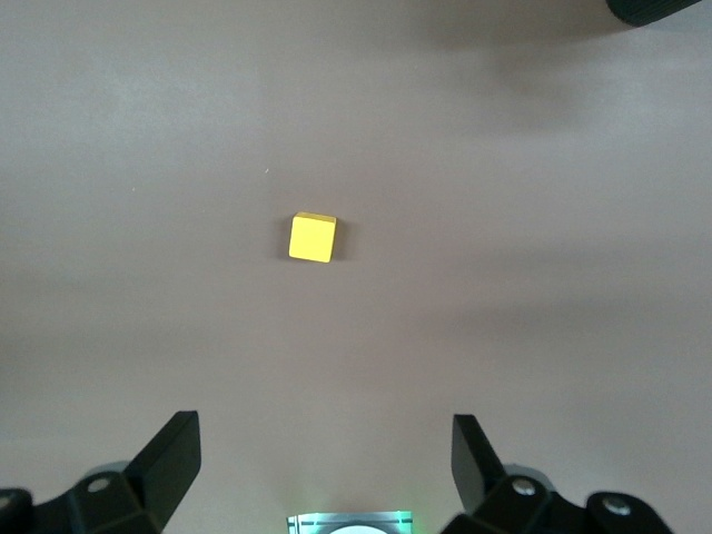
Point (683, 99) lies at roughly 52.0 cm from the camera.
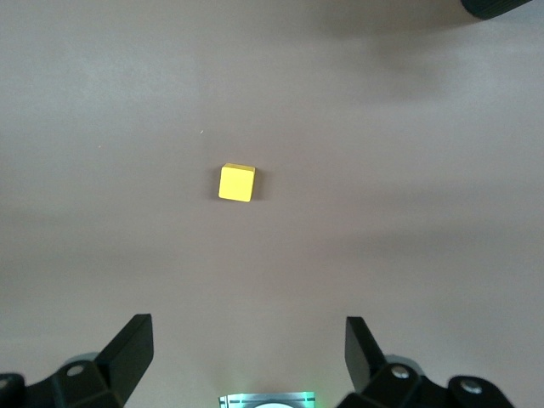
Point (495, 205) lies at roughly 57.0 cm from the camera.
